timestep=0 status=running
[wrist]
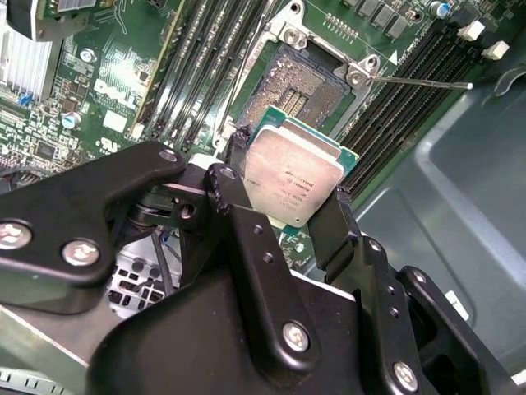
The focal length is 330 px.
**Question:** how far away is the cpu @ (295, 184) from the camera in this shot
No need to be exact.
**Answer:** I'd say 146 millimetres.

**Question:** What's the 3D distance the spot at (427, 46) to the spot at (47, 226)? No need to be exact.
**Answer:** Estimated: 209 millimetres.

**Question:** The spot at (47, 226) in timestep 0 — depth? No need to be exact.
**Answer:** Estimated at 62 millimetres.

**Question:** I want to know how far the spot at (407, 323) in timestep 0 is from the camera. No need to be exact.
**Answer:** Estimated at 86 millimetres.

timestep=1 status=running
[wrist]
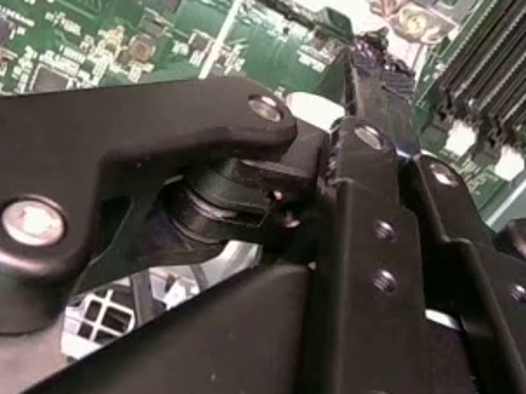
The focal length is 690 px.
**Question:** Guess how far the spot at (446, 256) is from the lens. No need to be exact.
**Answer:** I'd say 104 millimetres.

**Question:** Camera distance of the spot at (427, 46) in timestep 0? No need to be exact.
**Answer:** It's about 188 millimetres away.

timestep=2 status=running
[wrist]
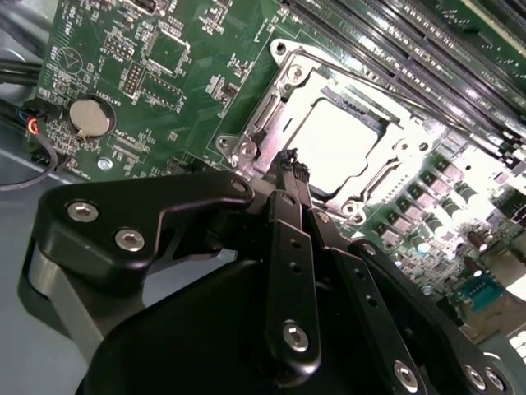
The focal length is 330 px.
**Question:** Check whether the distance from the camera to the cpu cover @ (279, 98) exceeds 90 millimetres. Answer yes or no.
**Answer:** yes

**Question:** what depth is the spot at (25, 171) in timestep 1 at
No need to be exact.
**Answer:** Looks like 77 millimetres.

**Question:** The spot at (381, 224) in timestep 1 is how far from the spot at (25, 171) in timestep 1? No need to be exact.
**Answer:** roughly 47 millimetres

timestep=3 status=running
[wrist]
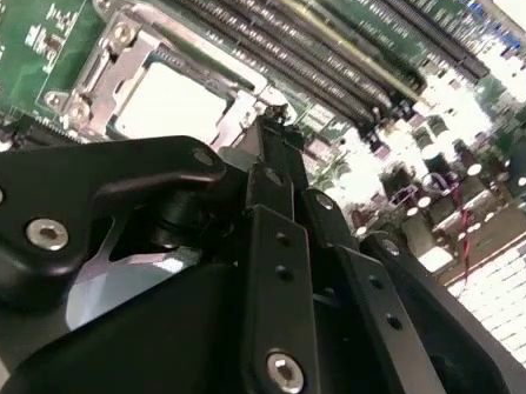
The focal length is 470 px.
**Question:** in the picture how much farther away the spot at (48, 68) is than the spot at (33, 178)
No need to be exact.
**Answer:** I'd say 123 millimetres.

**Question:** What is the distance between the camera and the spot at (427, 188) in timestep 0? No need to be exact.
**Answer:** I'd estimate 202 millimetres.

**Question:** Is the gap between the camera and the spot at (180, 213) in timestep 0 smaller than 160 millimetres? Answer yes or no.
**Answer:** yes

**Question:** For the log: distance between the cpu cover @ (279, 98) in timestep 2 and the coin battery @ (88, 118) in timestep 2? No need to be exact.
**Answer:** ~98 millimetres

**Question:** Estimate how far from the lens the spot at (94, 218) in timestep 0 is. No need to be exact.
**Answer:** Its depth is about 70 millimetres.

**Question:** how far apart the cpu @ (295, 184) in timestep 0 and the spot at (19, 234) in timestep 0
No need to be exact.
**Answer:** roughly 106 millimetres

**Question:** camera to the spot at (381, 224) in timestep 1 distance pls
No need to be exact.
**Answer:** It's about 96 millimetres away.

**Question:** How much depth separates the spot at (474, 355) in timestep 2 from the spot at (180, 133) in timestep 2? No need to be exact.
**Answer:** 92 millimetres more distance.

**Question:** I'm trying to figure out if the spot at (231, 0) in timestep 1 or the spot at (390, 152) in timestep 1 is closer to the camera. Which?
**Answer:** The closer one is the spot at (390, 152) in timestep 1.

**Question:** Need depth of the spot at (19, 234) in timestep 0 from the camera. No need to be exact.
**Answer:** The spot at (19, 234) in timestep 0 sits about 58 millimetres away.

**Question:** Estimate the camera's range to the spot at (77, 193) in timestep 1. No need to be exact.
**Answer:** About 78 millimetres.

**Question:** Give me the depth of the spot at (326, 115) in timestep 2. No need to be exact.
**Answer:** Somewhere near 163 millimetres.

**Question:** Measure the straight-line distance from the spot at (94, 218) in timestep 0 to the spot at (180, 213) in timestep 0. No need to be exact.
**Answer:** Just about 39 millimetres.

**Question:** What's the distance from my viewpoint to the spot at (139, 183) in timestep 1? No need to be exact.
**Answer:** Roughly 96 millimetres.

